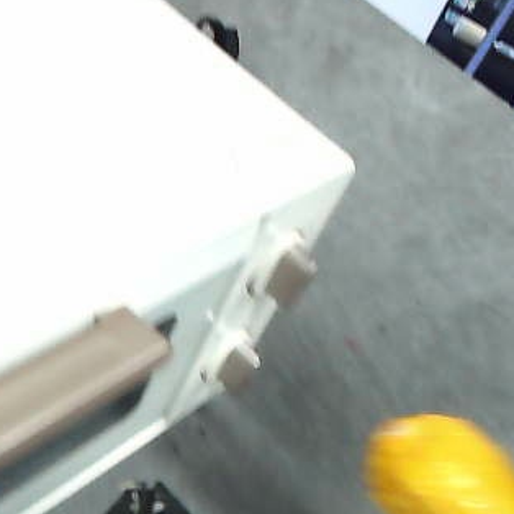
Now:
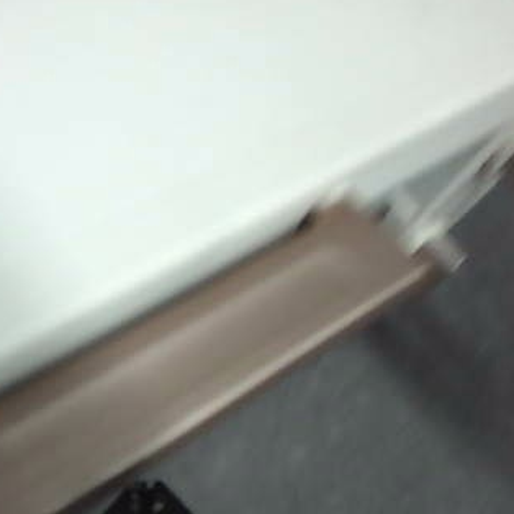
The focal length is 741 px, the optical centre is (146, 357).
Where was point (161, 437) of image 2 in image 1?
out of view
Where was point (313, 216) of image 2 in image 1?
[99, 316]
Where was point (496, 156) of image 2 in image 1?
[254, 276]
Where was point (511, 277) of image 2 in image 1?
[333, 374]
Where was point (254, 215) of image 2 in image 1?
[52, 314]
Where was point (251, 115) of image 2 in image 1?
[51, 256]
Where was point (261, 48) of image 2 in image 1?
[59, 216]
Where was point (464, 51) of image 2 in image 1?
[195, 211]
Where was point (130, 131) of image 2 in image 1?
out of view
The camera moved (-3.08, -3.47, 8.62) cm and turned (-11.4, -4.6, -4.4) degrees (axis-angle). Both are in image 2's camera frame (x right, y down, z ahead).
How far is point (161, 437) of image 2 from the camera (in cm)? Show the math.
Match in image 1: out of view, so can't triangulate
Estimated depth ≈ 13.7 cm
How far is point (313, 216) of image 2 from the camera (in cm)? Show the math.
Match in image 1: (99, 316)
Lens distortion: small
Corrected for the turn = (99, 316) rotated by (11.4, 4.6, 4.4) degrees = (167, 163)
Shift in x = 167 - 313 = -146 px
Pixels from centre = 167 - 146 = 21 px
Depth = (focal length · move right - pixels from centre · move ahead) / shift = (741 · (-3.08) - 21 · 8.62) / (-146) = (-2282.28 - 181.02) / (-146) = -2463.3 / (-146) = 16.9 cm
